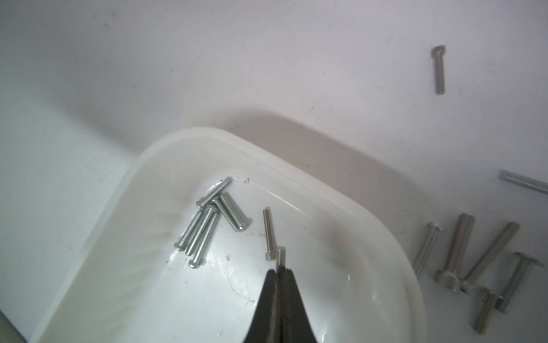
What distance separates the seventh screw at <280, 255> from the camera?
approximately 141 mm

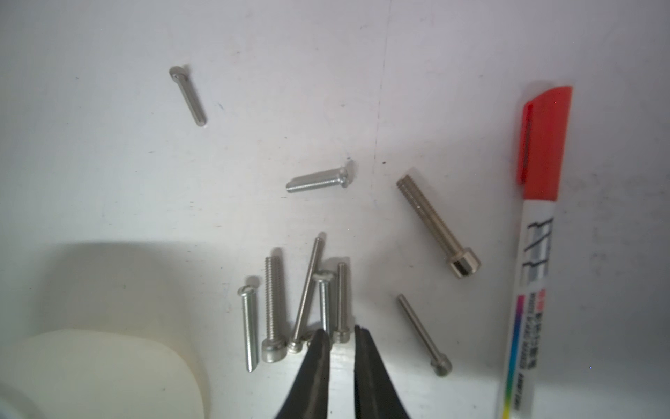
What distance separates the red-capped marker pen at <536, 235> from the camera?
approximately 94 mm

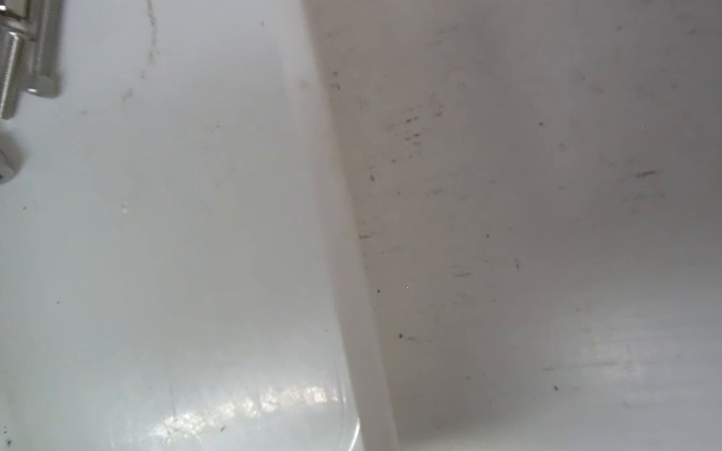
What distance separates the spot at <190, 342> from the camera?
approximately 142 mm

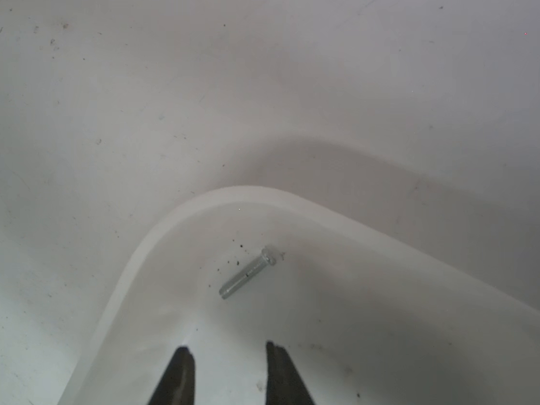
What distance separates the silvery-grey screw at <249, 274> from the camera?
approximately 171 mm

